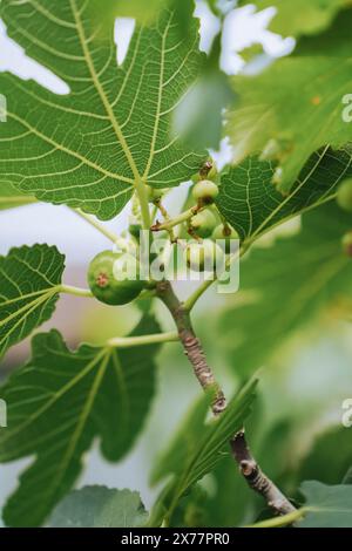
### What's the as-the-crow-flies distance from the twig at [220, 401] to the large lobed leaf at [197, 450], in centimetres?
4.3 cm

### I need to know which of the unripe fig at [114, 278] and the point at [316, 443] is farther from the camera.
the point at [316, 443]

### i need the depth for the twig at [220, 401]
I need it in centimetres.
64.3 cm

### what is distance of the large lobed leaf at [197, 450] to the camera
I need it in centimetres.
60.7 cm

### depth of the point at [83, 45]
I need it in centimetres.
59.5 cm

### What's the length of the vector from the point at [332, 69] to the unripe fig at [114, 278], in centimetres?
15.1 cm

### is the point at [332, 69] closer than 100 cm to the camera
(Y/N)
Y

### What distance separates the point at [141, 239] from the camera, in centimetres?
65.5 cm

